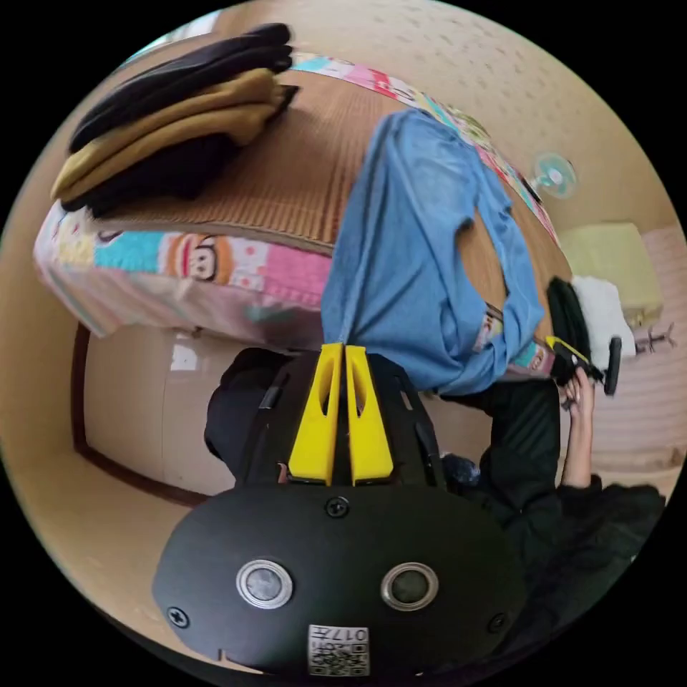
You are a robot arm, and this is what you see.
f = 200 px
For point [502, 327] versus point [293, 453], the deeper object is point [502, 327].
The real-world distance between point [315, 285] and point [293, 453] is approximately 166mm.
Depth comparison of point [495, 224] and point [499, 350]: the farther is point [495, 224].
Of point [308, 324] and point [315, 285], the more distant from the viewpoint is point [308, 324].
